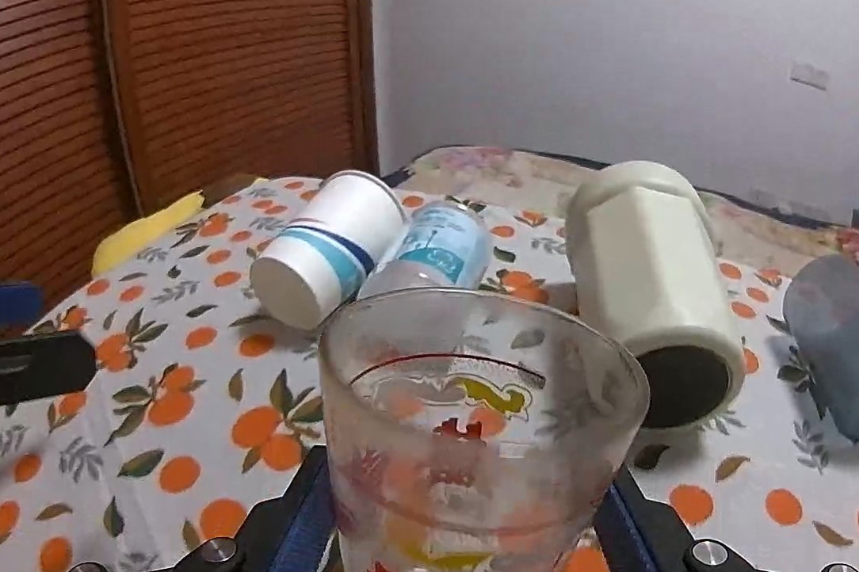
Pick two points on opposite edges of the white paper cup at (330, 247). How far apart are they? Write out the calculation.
True size ≈ 10.4 cm
Endpoints: (271, 315), (386, 185)
Size in the image = √((386 - 271)² + (315 - 185)²) = 174 px
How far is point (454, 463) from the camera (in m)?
0.076
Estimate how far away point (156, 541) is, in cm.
15.8
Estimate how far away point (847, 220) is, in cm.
166.7
